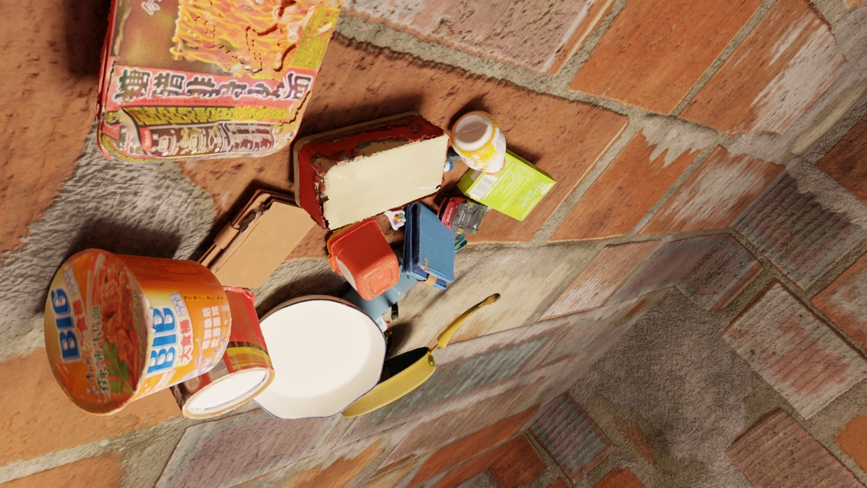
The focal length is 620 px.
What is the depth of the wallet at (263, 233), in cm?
70.1
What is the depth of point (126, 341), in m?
0.548
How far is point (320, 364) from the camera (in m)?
0.857
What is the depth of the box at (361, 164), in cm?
67.7
